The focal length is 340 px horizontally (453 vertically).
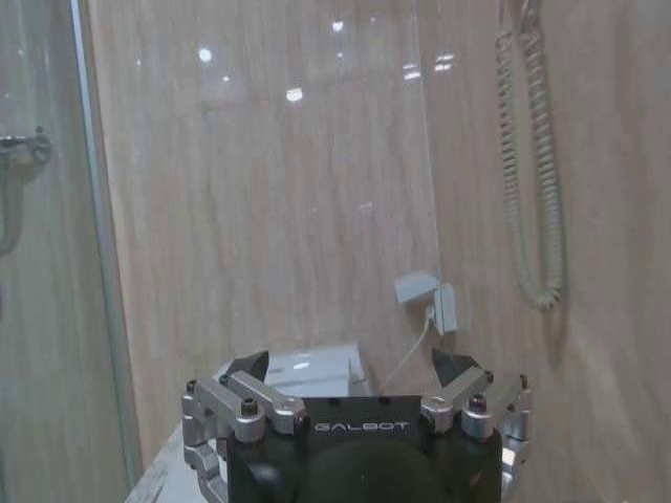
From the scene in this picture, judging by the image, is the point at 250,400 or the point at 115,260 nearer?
the point at 250,400

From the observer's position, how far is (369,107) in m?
0.930

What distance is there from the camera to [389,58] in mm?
920

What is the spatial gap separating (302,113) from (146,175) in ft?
1.546

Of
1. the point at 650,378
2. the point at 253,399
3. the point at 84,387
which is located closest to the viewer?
the point at 253,399

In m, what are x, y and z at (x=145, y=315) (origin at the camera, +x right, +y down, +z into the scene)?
(-0.564, 0.134, 0.987)

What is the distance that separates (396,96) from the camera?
0.924 m

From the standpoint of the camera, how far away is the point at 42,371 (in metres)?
0.875

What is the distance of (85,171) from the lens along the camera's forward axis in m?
0.925

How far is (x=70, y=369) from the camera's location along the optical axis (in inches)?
35.03

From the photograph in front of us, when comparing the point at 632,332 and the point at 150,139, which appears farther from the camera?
the point at 150,139

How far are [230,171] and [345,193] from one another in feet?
1.079

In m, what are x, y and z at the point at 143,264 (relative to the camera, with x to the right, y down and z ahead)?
(-0.568, 0.021, 0.984)

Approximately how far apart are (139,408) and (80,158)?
1.820 feet

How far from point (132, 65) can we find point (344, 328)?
2.707 feet

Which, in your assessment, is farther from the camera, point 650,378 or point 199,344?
point 199,344

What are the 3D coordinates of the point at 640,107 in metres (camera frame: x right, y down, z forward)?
(0.222, -0.081, 0.248)

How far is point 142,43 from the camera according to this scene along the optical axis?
96.2 centimetres

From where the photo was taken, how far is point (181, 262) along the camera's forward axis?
3.200ft

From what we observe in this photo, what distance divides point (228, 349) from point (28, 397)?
1.647ft

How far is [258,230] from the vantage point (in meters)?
0.960

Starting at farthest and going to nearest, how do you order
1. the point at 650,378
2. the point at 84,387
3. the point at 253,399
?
the point at 84,387
the point at 650,378
the point at 253,399

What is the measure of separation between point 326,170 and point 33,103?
2.514 feet
